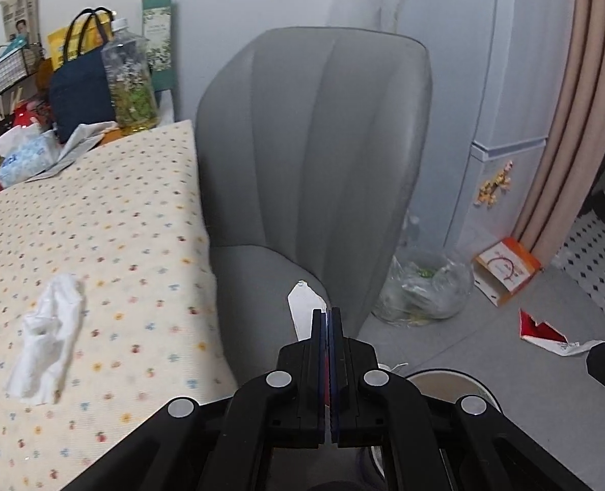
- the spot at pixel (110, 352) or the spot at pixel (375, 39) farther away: spot at pixel (375, 39)
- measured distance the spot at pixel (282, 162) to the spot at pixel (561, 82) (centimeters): 102
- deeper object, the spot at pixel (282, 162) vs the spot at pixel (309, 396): spot at pixel (282, 162)
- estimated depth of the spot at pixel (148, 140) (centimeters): 47
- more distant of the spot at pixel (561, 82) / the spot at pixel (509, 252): spot at pixel (509, 252)
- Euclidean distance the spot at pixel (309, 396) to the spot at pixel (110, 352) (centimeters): 19
